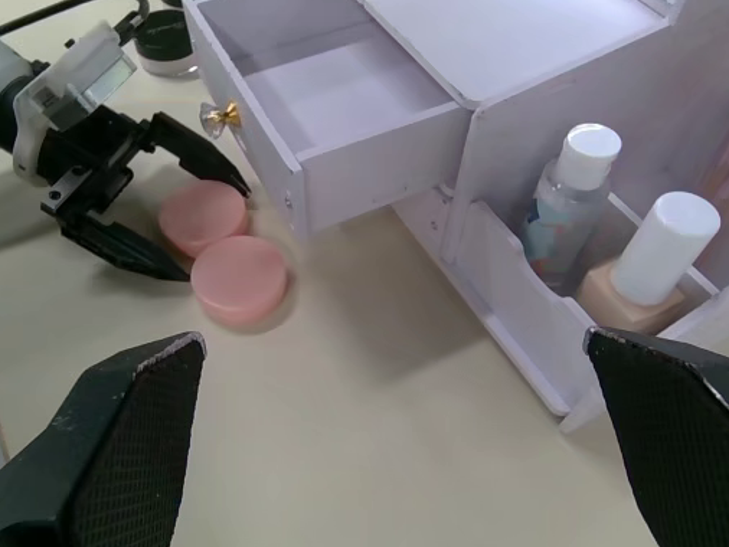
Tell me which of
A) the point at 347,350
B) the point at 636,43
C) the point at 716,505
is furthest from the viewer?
the point at 347,350

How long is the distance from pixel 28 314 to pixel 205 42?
18.2 centimetres

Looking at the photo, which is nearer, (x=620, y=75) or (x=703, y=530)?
(x=703, y=530)

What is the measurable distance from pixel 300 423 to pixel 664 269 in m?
0.18

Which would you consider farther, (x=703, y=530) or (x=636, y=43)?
(x=636, y=43)

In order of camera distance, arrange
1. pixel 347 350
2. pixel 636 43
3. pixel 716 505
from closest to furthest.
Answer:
pixel 716 505 → pixel 636 43 → pixel 347 350

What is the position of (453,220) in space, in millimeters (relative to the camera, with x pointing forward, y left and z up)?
(302, -46, 28)

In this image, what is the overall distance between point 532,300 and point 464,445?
0.261 ft

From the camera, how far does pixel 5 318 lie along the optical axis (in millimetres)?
313

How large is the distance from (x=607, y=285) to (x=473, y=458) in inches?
4.10

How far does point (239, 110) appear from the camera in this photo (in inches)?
10.77

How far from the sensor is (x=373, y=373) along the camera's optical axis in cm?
30.3

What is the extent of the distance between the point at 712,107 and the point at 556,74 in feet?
0.43

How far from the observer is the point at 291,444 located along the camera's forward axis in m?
0.28

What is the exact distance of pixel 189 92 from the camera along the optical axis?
0.44m

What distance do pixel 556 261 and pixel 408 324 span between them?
0.09 metres

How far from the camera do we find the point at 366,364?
306mm

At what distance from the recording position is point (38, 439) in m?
0.06

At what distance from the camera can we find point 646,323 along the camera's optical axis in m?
0.24

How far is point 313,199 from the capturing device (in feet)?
0.81

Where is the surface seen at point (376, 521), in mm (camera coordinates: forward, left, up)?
(258, -6, -115)

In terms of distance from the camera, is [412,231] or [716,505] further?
[412,231]

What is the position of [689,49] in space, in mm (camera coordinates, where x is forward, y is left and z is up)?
(289, -162, 111)
